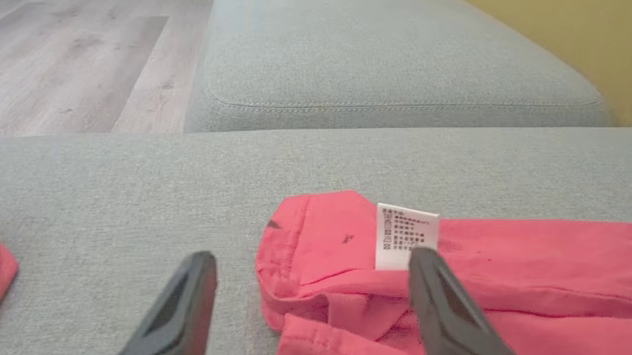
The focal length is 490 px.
- From where the camera stands, is the surface at (156, 200) or the surface at (27, 38) closer?
- The surface at (156, 200).
- What's the camera depth reading for the surface at (467, 247)?
- 26.0 cm.
- Can you tell me whether the surface at (26, 210) or the surface at (166, 166) is closer to the camera?
- The surface at (26, 210).
